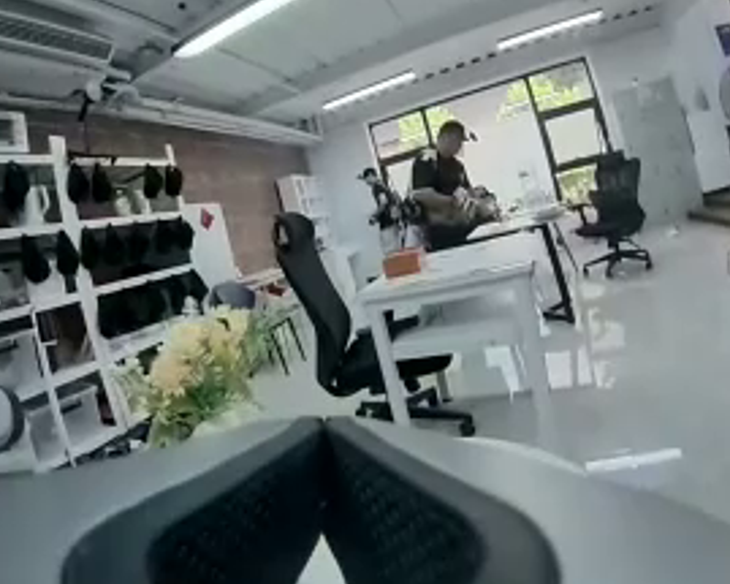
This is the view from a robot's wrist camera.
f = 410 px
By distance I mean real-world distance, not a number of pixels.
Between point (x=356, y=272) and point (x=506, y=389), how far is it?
approximately 3.67 m
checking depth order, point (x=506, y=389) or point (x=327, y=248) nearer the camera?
point (x=506, y=389)
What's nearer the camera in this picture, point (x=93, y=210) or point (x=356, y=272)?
point (x=93, y=210)
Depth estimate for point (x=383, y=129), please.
approximately 4.92 m
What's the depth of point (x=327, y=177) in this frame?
approximately 5.23 m
